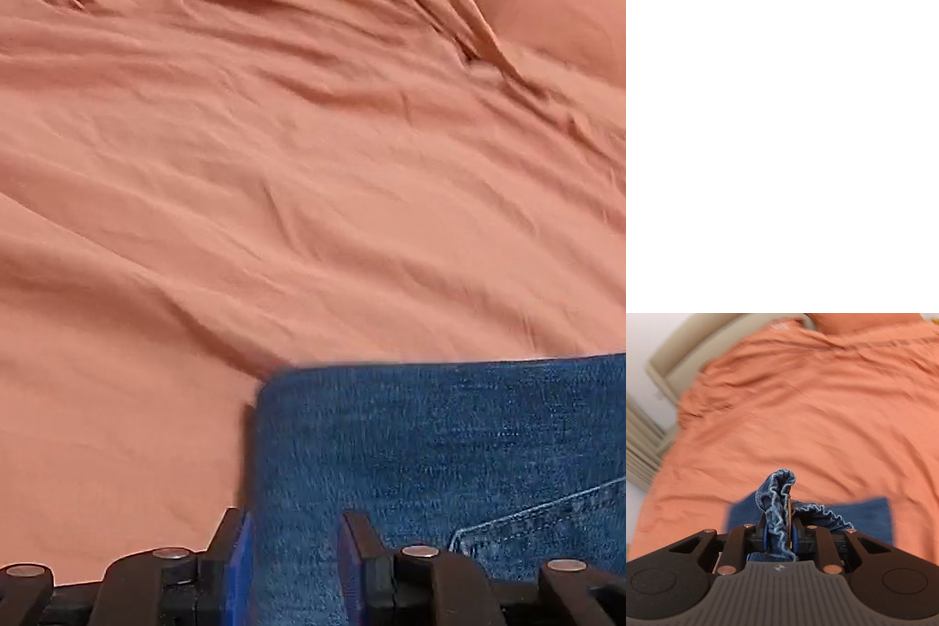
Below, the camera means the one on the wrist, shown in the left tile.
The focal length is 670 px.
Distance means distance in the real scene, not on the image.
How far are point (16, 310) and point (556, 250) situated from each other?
0.410 meters

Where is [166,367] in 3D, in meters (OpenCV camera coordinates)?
(-0.067, 0.024, 0.301)

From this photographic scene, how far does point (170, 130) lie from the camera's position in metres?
0.468

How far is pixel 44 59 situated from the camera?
0.476 metres

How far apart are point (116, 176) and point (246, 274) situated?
11.9 cm

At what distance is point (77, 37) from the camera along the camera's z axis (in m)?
0.531

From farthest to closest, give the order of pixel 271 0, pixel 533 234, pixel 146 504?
pixel 271 0
pixel 533 234
pixel 146 504

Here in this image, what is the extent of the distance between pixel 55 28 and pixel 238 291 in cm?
35.4

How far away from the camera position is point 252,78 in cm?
56.9

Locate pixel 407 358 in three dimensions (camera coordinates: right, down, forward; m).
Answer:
(0.051, 0.025, 0.358)

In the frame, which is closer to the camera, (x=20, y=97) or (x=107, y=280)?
(x=107, y=280)

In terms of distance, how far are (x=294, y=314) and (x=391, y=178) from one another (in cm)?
20.6

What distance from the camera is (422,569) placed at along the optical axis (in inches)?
3.89

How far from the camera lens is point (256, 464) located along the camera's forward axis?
0.262 meters

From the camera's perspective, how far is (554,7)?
0.977 metres

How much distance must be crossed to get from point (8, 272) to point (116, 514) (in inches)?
5.38

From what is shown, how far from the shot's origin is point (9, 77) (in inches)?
18.17

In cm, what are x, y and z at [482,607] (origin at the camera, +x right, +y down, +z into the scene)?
(2.3, 3.9, 8.2)

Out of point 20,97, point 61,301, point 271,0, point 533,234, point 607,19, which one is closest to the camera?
point 61,301

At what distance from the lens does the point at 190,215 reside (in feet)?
1.316

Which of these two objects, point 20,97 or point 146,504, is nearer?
point 146,504

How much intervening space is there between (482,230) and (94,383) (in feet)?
1.071

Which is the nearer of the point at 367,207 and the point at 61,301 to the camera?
the point at 61,301
